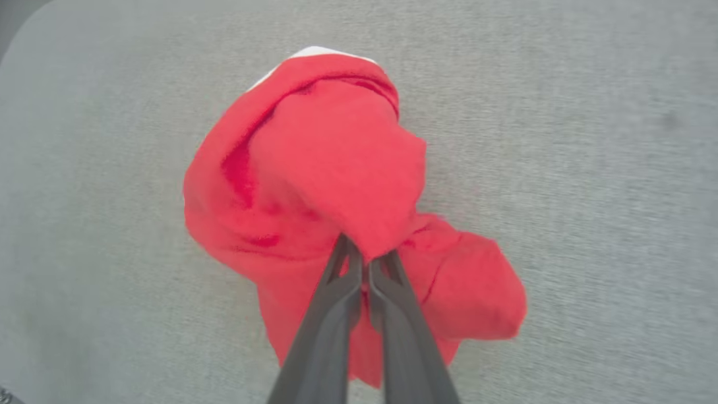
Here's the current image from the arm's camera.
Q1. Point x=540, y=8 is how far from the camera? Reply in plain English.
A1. The range from the camera to point x=540, y=8 is 21.6 centimetres.

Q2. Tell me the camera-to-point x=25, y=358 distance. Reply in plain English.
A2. The range from the camera to point x=25, y=358 is 28.6 centimetres.

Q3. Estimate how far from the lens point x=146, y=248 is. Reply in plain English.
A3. Relative to the camera, point x=146, y=248 sits at a depth of 25.6 centimetres.

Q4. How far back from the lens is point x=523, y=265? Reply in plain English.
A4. In this image, the depth of point x=523, y=265 is roughly 18.1 centimetres.

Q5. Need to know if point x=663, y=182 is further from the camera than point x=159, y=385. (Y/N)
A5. N

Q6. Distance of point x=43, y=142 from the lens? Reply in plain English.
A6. Point x=43, y=142 lies at roughly 32.7 centimetres from the camera.

